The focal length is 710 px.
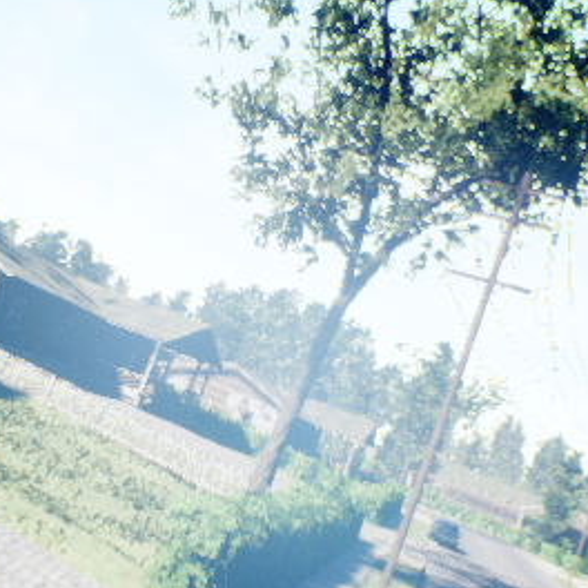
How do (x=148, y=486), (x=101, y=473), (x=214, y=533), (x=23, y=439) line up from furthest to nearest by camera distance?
(x=148, y=486)
(x=101, y=473)
(x=23, y=439)
(x=214, y=533)

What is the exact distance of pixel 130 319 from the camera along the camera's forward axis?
4418cm

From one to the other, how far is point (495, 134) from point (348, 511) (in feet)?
44.4

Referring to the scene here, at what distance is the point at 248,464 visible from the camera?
41.3m

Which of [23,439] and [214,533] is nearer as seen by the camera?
[214,533]

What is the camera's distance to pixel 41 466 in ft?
61.0

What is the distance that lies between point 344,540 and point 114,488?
9.84 meters

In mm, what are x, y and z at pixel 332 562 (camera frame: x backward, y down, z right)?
(-23240, 8908, 1236)

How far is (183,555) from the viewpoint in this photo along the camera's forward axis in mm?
11534

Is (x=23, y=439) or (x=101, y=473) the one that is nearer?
(x=23, y=439)

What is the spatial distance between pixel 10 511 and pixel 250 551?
4650 mm

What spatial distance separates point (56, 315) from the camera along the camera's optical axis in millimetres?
40128

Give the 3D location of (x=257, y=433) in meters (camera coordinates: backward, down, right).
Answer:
(-53.66, 10.72, -2.91)

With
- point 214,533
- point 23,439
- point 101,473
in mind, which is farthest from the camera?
point 101,473

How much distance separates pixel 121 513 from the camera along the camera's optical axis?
59.2ft

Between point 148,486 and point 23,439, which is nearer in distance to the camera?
point 23,439

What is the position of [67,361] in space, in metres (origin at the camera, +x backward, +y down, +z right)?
(-42.68, 4.25, -13.89)

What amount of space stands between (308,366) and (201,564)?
13047 mm

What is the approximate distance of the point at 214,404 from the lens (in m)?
57.5

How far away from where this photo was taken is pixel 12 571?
1047 centimetres

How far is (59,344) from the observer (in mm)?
41290

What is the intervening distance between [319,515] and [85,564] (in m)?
7.56

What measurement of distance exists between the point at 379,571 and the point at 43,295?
2351cm
